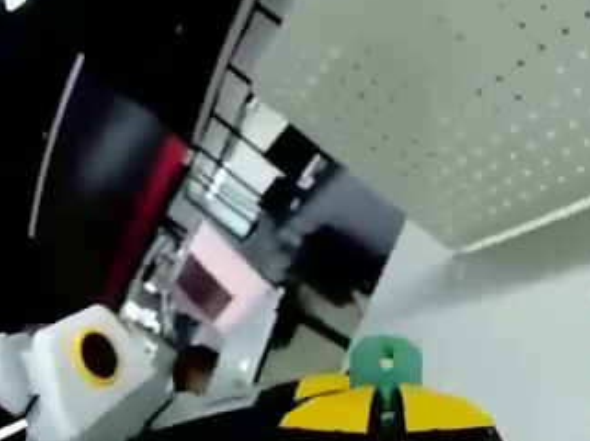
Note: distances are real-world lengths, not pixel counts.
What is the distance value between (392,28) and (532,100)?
145 millimetres

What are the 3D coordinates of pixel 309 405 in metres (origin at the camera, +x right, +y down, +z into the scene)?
(0.002, 0.048, 0.094)

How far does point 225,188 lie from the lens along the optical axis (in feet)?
19.189

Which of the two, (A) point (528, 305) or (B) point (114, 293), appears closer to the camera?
(A) point (528, 305)

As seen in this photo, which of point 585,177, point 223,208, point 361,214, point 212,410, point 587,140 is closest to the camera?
point 212,410

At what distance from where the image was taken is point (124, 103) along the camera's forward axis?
2.265ft

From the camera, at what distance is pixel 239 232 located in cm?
597.8

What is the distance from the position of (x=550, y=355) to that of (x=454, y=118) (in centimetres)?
24.9

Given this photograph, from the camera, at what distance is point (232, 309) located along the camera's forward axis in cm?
96.0

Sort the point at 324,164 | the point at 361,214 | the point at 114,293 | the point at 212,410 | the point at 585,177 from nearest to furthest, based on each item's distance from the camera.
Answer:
the point at 212,410 < the point at 585,177 < the point at 114,293 < the point at 361,214 < the point at 324,164

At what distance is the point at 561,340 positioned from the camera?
272 millimetres

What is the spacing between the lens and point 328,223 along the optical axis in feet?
9.041

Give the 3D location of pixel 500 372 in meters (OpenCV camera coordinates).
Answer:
(0.191, 0.152, 0.319)

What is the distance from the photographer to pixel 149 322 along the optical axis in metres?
5.078

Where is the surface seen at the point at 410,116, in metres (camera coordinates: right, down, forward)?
(0.119, -0.110, 0.385)

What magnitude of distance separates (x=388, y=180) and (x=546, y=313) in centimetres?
25.5

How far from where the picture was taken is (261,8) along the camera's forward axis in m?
3.772

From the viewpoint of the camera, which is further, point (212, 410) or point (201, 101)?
point (201, 101)

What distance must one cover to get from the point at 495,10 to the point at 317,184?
2.533m

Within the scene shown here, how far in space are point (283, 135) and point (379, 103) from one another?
2804 millimetres

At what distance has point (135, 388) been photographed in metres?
0.169

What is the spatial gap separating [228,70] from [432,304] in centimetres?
476.7

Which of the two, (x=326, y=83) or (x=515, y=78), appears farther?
(x=326, y=83)
